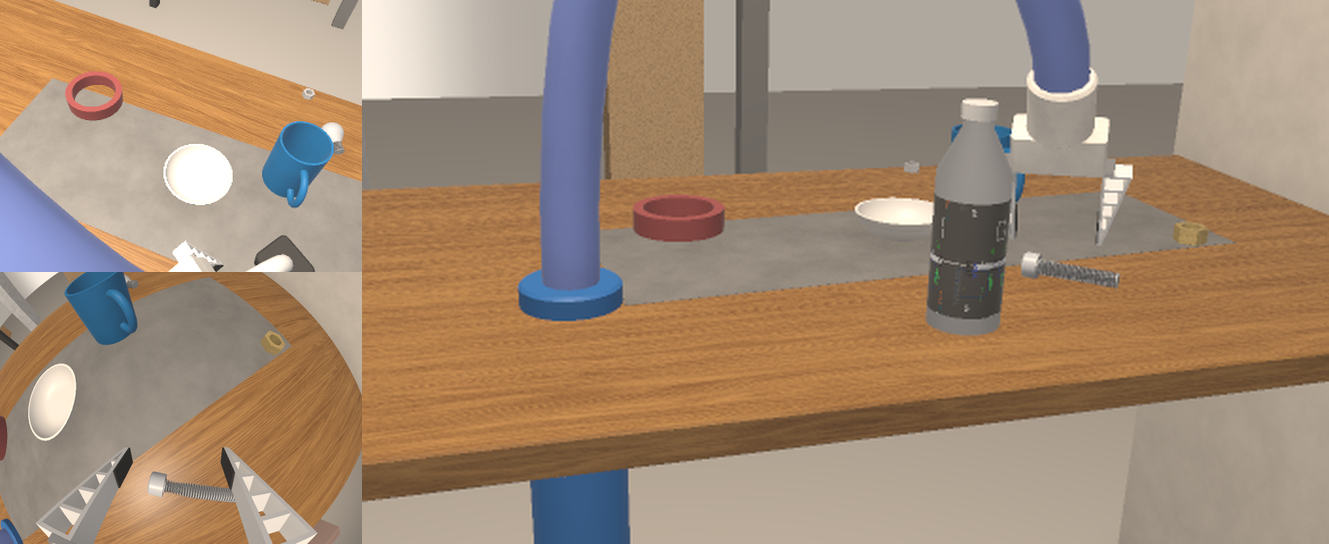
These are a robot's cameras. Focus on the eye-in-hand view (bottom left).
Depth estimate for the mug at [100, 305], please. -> About 12.7 cm.
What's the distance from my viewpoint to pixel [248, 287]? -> About 24.0 cm.
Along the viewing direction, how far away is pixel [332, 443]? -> About 15.7 cm.
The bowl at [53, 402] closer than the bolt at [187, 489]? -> No.
